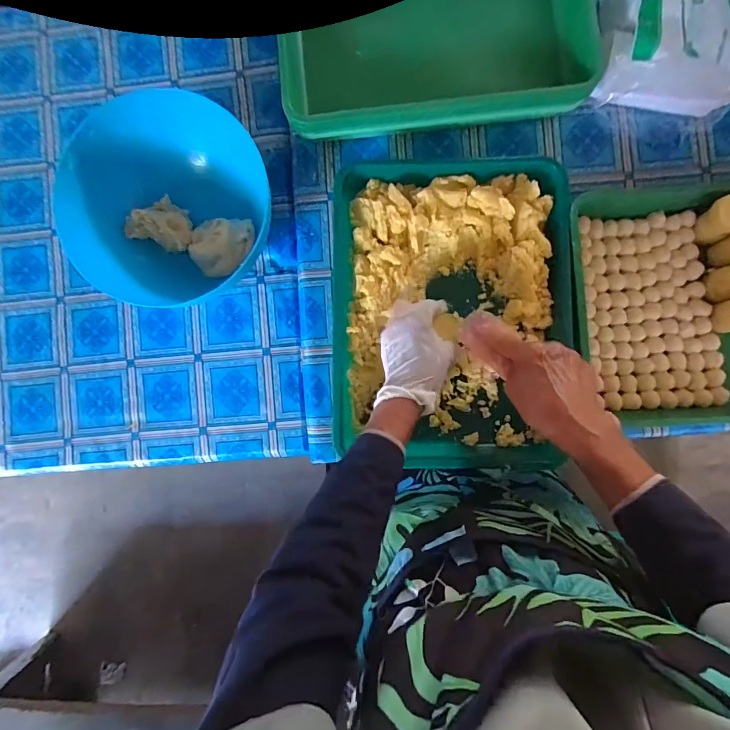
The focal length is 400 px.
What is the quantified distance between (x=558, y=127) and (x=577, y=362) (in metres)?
0.330

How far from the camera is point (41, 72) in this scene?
1.858 feet

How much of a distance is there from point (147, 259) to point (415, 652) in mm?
539

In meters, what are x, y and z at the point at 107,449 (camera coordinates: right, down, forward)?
(-0.351, 0.115, 0.548)

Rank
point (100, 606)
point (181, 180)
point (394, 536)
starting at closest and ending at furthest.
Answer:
point (394, 536) < point (181, 180) < point (100, 606)

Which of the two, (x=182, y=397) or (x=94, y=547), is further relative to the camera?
(x=94, y=547)

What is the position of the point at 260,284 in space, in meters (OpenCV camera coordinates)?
(-0.144, -0.110, 0.551)

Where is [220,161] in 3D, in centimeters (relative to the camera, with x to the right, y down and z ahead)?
(-17.8, -25.1, 49.7)

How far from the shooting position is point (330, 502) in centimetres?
33.6

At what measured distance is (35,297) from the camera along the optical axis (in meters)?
0.553

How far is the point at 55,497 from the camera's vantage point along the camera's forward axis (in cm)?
126.1

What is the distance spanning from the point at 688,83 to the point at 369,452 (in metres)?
0.545

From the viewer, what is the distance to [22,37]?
0.569 m

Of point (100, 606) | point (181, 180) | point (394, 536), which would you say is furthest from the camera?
point (100, 606)

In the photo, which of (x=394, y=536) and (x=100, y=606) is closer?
(x=394, y=536)

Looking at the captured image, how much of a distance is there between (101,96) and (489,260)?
580mm

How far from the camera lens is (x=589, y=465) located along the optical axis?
333 millimetres

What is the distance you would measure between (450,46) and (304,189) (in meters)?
0.247

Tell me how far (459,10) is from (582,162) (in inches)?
9.08

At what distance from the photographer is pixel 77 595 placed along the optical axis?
4.070 feet

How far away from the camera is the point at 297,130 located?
479mm

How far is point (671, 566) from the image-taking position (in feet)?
0.966

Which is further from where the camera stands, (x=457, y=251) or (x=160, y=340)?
(x=160, y=340)
